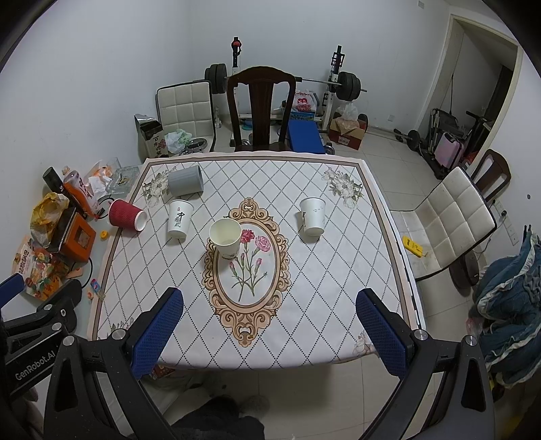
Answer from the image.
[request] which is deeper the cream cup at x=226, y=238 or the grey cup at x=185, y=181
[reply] The grey cup.
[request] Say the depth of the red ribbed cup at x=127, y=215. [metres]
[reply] 0.50 metres.
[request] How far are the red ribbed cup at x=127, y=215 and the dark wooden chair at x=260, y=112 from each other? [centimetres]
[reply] 103 centimetres.
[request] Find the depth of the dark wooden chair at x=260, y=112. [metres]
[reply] 1.17 metres.
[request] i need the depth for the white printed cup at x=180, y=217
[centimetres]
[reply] 52 centimetres.
